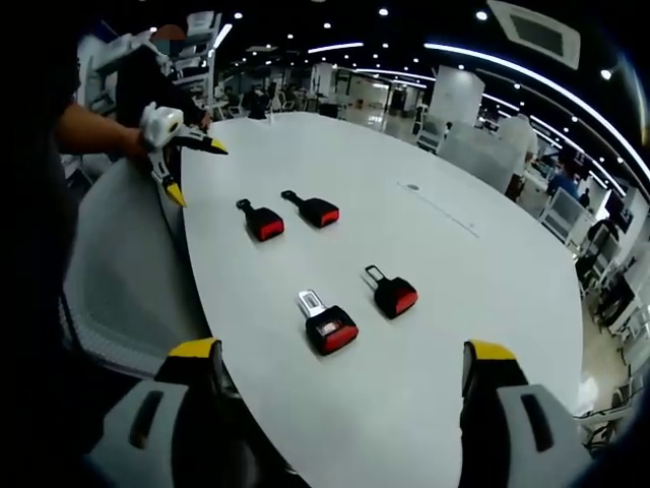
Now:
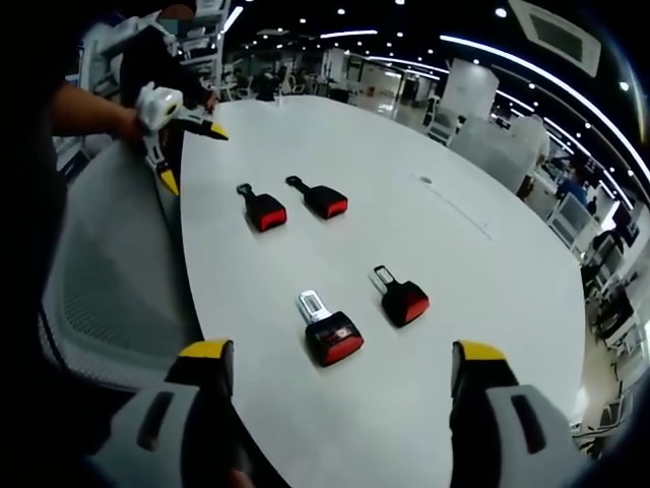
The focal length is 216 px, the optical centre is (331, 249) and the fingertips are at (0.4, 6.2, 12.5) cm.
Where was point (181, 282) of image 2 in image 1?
[188, 287]
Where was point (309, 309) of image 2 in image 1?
[308, 306]
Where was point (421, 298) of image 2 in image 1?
[410, 291]
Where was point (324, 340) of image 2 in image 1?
[323, 332]
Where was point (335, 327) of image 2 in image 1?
[332, 320]
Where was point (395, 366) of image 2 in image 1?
[390, 354]
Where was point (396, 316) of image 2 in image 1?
[388, 309]
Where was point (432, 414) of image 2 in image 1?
[431, 403]
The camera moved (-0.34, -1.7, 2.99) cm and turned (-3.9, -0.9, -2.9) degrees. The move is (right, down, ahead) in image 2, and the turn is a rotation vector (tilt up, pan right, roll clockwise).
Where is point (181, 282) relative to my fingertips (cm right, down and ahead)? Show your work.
Match in image 1: (188, 287)
Lens distortion: large, but it mostly cancels out here
Corrected for the turn = (188, 287) rotated by (3.9, 0.9, 2.9) degrees = (193, 265)
Shift in y = 265 − 282 = -17 px
Pixels from centre = 265 − 249 = 16 px
Depth = (focal length × move down − pixels from centre × move ahead) ÷ shift = (216 × (-1.7) − 16 × 2.99) ÷ (-17) = (-367.2 − 47.84) ÷ (-17) = -415.04 ÷ (-17) = 24.4 cm
Right of the camera ≈ -20.9 cm
Down from the camera ≈ 4.5 cm
From the fingertips = (right, down, depth) − fingertips = (-20.9, 4.5, 24.4) − (0.4, 6.2, 12.5) = (-21.3, -1.7, 11.9) cm
Between the fingers? no
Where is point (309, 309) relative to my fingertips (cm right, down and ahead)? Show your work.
Match in image 1: (308, 306)
Lens distortion: small
Corrected for the turn = (308, 306) rotated by (3.9, 0.9, 2.9) degrees = (309, 289)
Shift in y = 289 − 309 = -20 px
Pixels from centre = 289 − 249 = 40 px
Depth = (focal length × move down − pixels from centre × move ahead) ÷ shift = (216 × (-1.7) − 40 × 2.99) ÷ (-20) = (-367.2 − 119.6) ÷ (-20) = -486.8 ÷ (-20) = 24.3 cm
Right of the camera ≈ -2.6 cm
Down from the camera ≈ 7.0 cm
From the fingertips = (right, down, depth) − fingertips = (-2.6, 7.0, 24.3) − (0.4, 6.2, 12.5) = (-3.0, 0.8, 11.8) cm
Between the fingers? no
